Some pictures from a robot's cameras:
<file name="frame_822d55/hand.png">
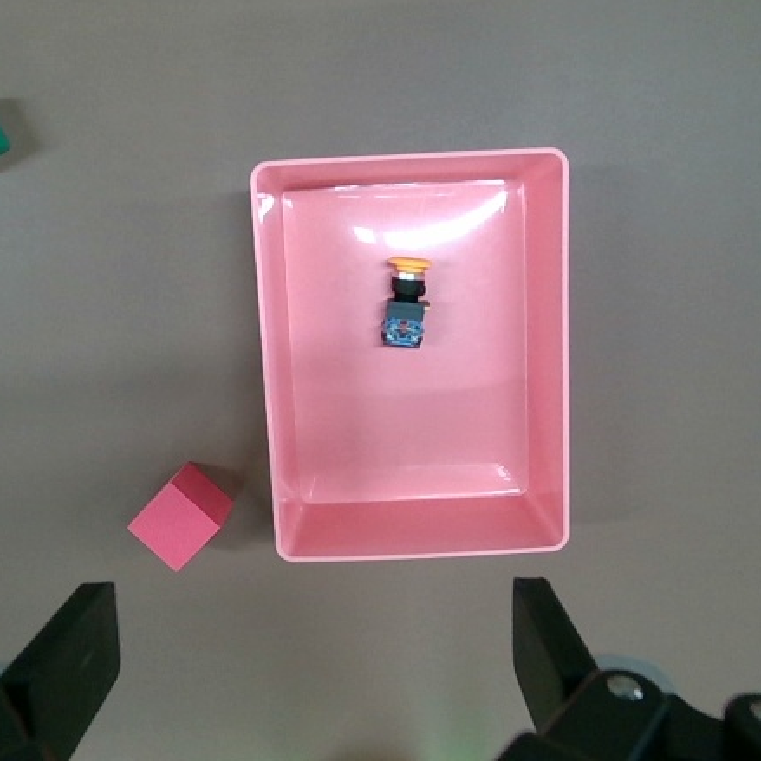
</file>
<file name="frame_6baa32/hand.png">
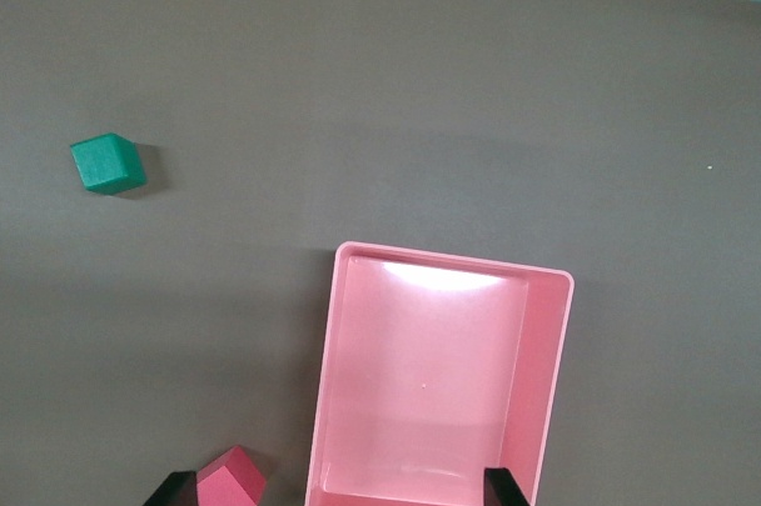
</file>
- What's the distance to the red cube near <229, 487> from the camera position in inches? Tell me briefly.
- Estimated at 20.9 in.
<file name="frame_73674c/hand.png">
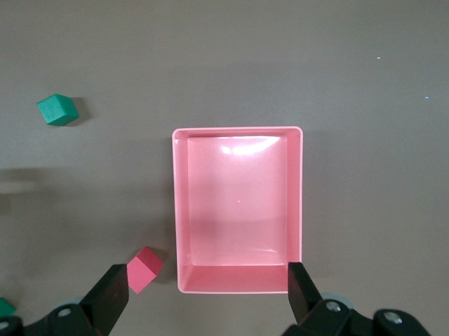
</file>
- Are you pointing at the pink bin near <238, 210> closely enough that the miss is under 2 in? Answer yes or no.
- No.
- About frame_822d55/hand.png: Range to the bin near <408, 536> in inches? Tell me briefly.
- The bin near <408, 536> sits about 22.5 in away.
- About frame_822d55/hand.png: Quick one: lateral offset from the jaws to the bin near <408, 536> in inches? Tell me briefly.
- Something like 2.2 in right.
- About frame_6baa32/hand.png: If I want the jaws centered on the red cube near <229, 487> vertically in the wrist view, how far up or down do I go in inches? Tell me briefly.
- It's 7.4 in down.
